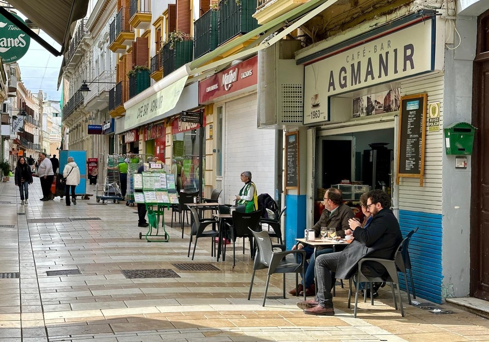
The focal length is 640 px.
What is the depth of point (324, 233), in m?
7.87
